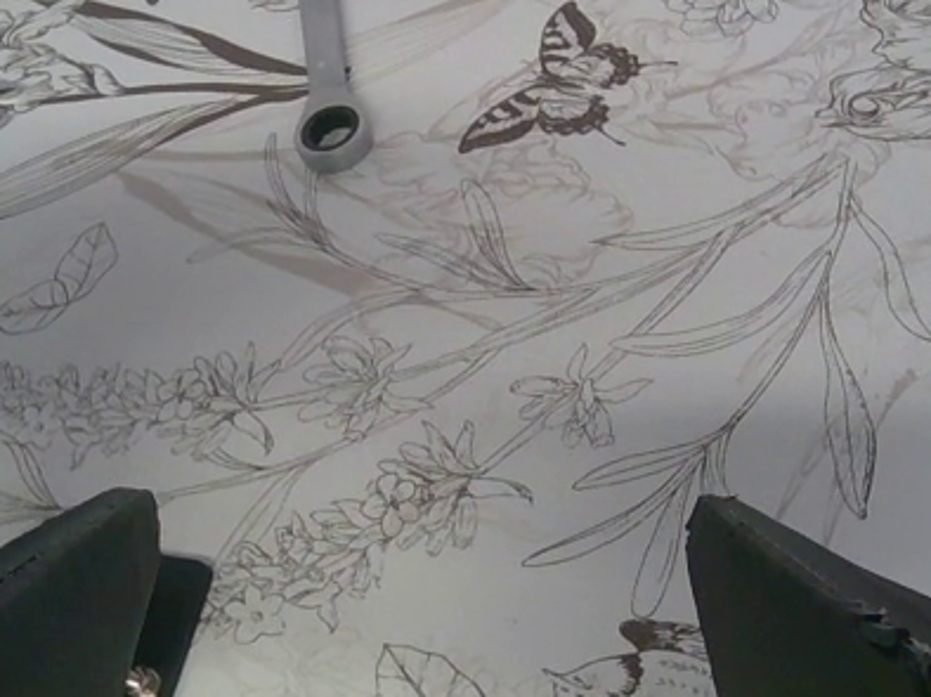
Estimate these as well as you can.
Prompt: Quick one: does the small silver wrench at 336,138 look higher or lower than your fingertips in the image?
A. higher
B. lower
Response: A

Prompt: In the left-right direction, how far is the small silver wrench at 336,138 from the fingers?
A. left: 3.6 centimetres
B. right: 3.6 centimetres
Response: A

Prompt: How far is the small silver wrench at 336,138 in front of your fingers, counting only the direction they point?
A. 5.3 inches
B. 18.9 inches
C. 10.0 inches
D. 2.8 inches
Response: C

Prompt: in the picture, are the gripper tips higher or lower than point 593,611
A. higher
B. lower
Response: A

